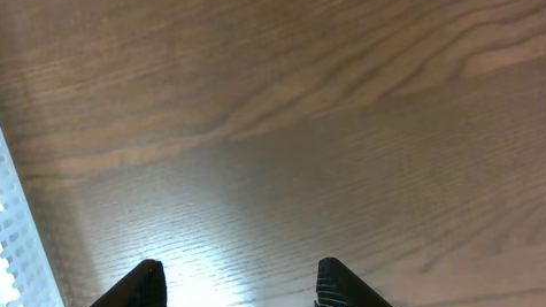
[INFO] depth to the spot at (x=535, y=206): 39.0 cm
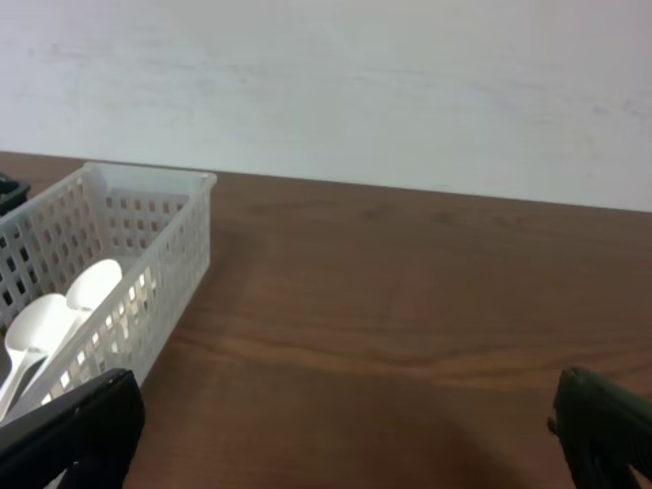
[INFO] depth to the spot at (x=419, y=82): 54.2 cm
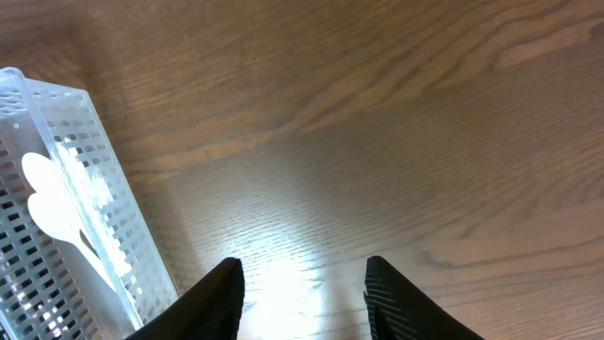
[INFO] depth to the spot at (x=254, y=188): 35.0 cm
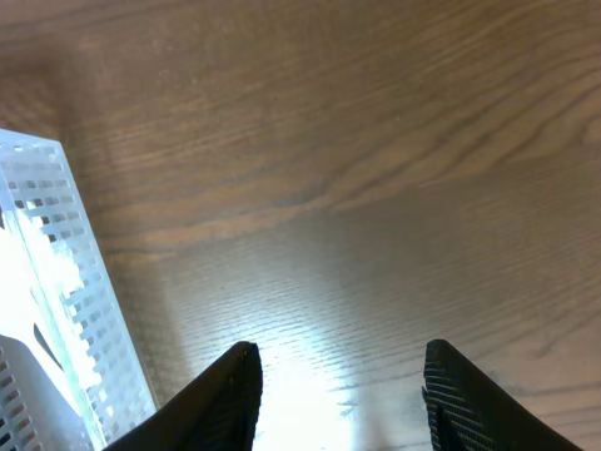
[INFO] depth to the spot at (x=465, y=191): 33.5 cm
